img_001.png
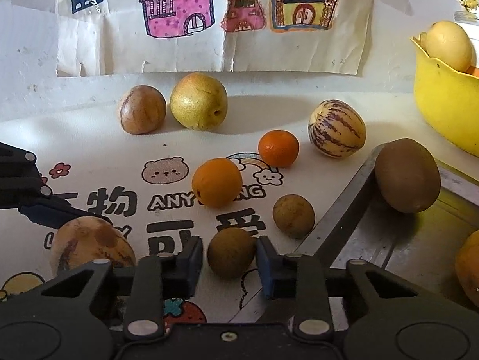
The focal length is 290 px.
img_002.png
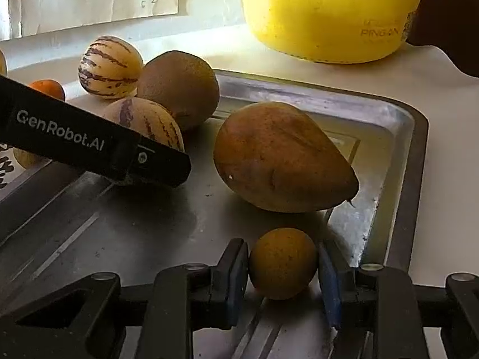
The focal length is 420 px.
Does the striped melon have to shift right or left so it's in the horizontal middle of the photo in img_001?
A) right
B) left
B
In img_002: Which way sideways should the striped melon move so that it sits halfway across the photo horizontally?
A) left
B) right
B
